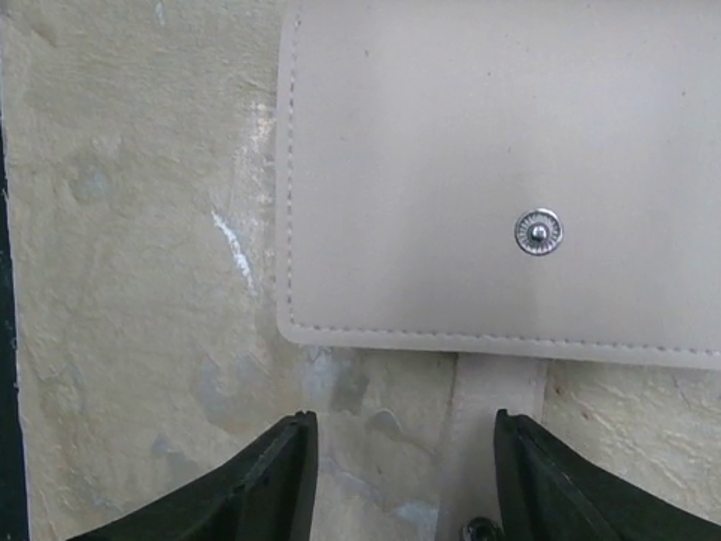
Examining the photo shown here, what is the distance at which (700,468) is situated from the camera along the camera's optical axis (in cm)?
15.0

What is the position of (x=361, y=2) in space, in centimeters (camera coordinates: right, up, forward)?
(0.1, 5.1, 12.5)

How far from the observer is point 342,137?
0.128 metres

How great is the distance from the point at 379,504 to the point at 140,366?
0.073 metres

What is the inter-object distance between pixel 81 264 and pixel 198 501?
105 mm

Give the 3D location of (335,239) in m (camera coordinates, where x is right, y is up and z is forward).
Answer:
(-0.005, 0.006, 0.131)

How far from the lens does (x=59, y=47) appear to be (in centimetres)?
16.6

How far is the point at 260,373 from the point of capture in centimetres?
17.0

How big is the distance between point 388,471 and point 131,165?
101 millimetres

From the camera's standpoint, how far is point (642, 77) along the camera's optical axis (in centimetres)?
11.6

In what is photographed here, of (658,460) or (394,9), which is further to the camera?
(658,460)

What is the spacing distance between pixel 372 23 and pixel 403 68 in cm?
1.0

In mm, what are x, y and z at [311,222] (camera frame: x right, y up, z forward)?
(-10, 10, 132)

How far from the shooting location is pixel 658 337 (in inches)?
4.75

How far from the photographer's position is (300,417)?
13.4cm

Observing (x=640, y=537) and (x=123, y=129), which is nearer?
(x=640, y=537)

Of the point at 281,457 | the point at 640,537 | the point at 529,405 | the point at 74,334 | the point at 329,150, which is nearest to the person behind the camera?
the point at 640,537

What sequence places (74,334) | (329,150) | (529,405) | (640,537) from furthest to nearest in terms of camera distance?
1. (74,334)
2. (529,405)
3. (329,150)
4. (640,537)

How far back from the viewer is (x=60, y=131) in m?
0.169

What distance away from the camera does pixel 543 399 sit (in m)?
0.153

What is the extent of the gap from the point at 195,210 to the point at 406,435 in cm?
7.7

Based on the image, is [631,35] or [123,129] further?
[123,129]

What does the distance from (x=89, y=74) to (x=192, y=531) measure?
128mm
